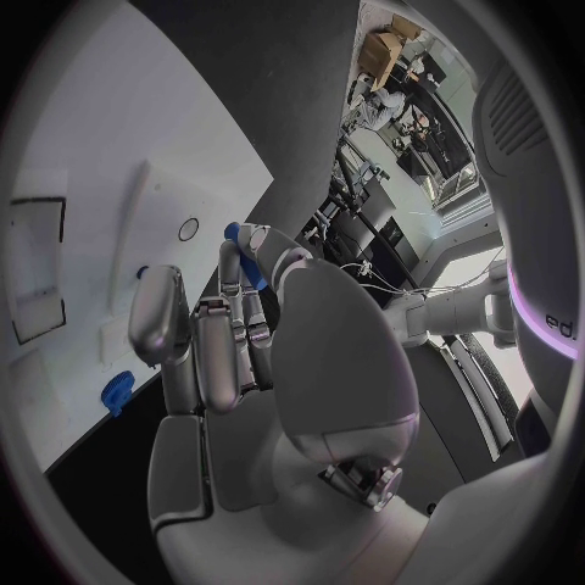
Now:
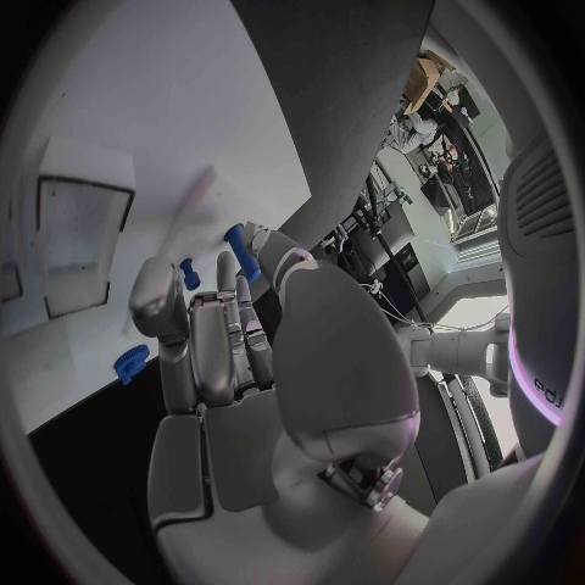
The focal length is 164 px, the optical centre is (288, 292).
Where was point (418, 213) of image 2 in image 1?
[397, 187]
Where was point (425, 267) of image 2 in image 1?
[411, 238]
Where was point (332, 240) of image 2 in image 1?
[314, 230]
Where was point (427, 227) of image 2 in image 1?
[407, 198]
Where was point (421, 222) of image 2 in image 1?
[401, 195]
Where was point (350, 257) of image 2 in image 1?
[335, 244]
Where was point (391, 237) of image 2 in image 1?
[373, 214]
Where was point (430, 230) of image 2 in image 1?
[411, 201]
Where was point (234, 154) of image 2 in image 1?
[168, 142]
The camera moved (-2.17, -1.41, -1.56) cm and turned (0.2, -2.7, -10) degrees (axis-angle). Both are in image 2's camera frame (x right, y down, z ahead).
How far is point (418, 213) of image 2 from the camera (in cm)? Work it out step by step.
Match in image 1: (397, 187)
Lens distortion: too large to triangulate
Estimated depth ≈ 246.4 cm
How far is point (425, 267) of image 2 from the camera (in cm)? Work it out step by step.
Match in image 1: (411, 238)
Lens distortion: too large to triangulate
Estimated depth ≈ 270.0 cm
